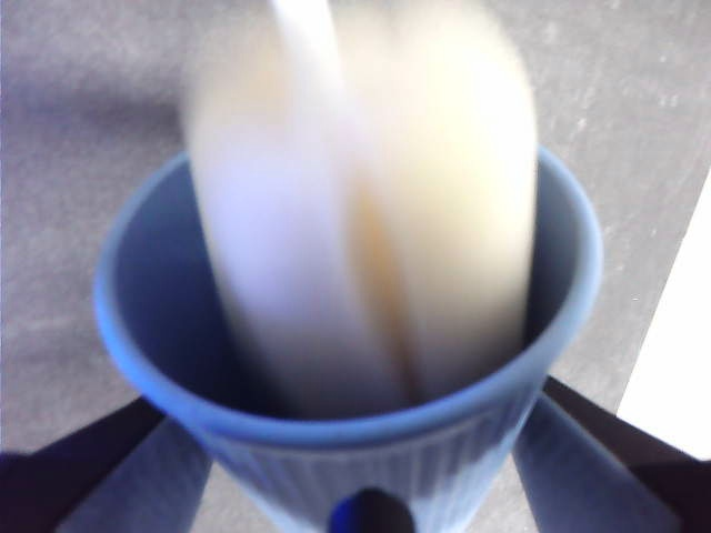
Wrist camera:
How far off is the point at (144, 252) from whoever took this picture?
Answer: approx. 111 mm
Camera-to-point at (180, 446) range?
Answer: approx. 93 mm
What's the additional depth of the point at (293, 48) compared with the point at (1, 308)?
Answer: approx. 26 mm
How much distance separates the camera from the point at (264, 445)?
Answer: approx. 76 mm
Say the depth of the point at (638, 41).
Answer: approx. 356 mm
How far from the camera would you say the point at (413, 495) is?
Answer: approx. 86 mm
what is distance between the point at (638, 41) and the point at (144, 252)
Answer: approx. 378 mm
